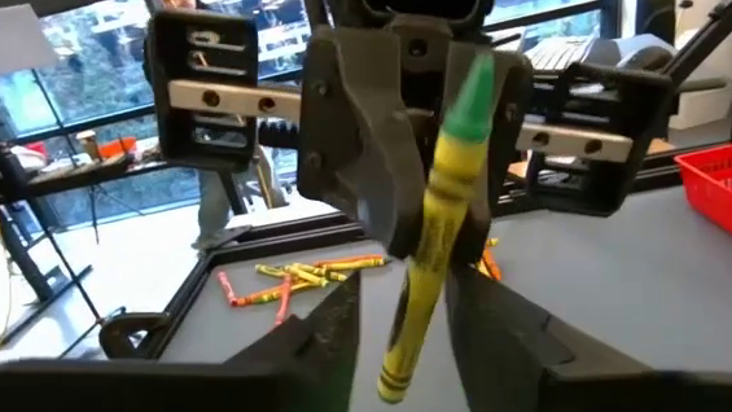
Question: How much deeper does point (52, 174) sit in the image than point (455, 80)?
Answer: Approx. 1.72 m

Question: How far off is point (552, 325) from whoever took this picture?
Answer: Approx. 0.07 m

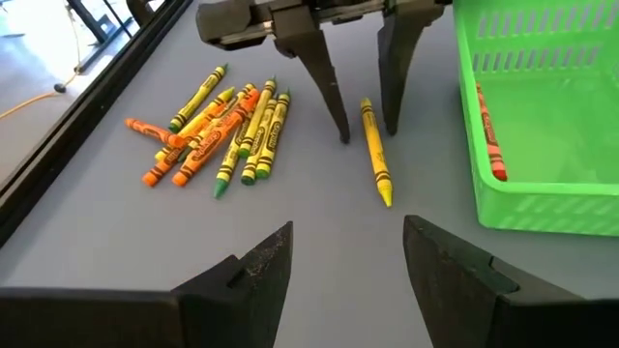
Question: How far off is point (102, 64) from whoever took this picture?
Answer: Approx. 2.23 m

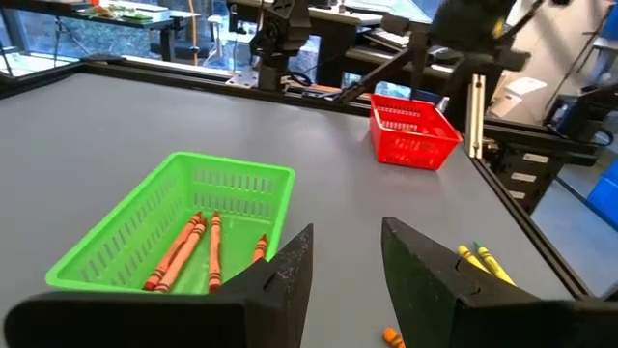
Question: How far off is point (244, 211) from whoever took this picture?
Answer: Approx. 0.30 m

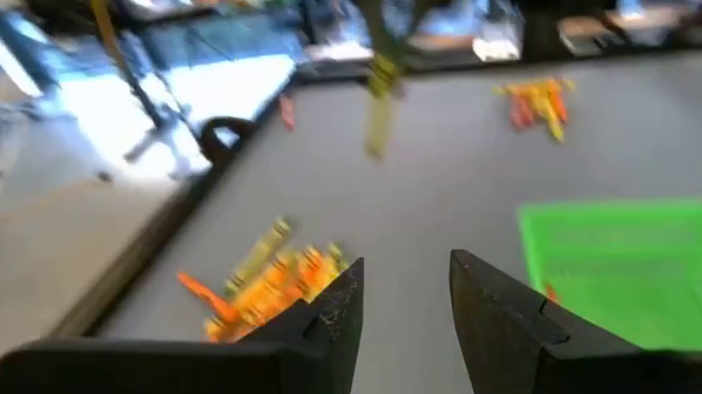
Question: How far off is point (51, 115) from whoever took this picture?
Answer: Approx. 3.52 m

